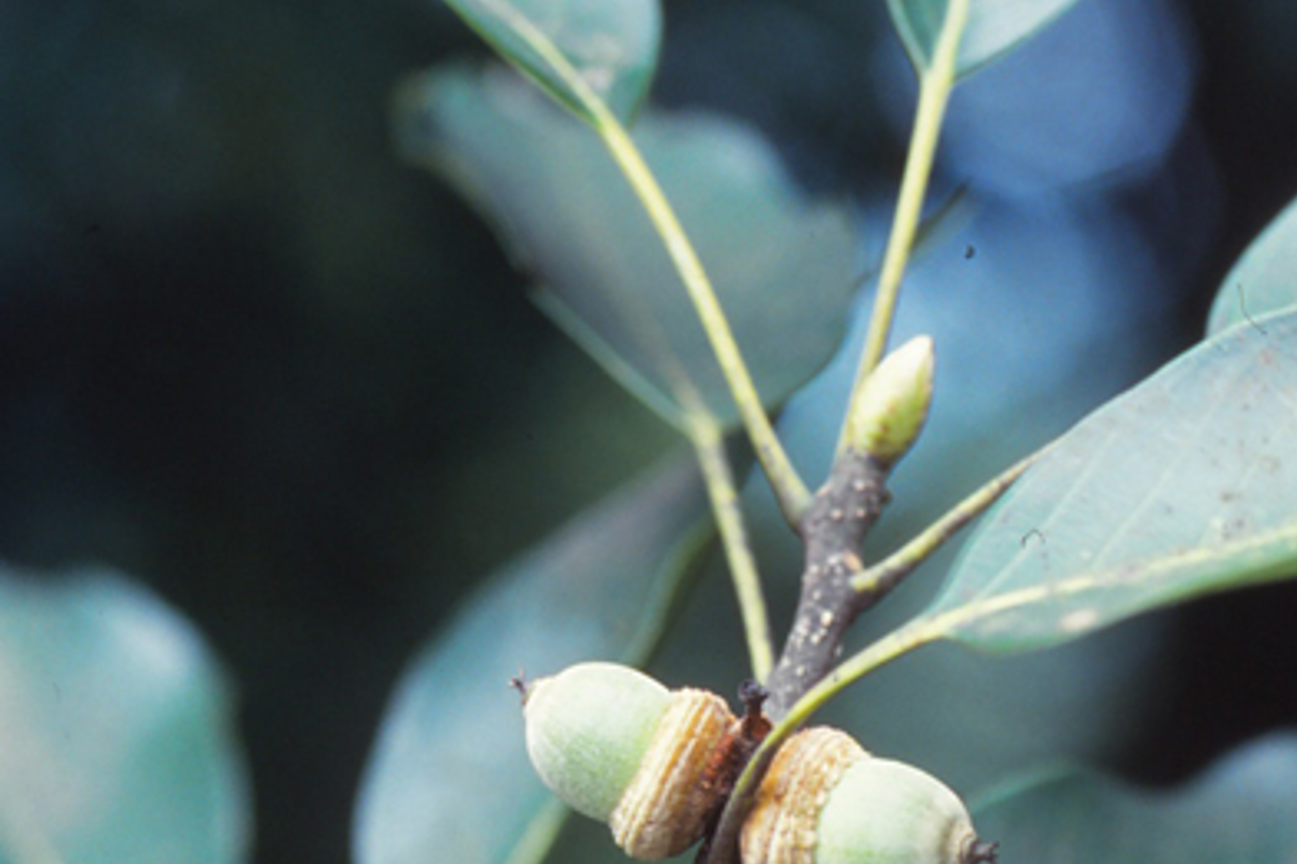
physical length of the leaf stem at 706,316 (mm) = 42
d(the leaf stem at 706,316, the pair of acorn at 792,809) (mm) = 58
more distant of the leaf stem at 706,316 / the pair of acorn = leaf stem
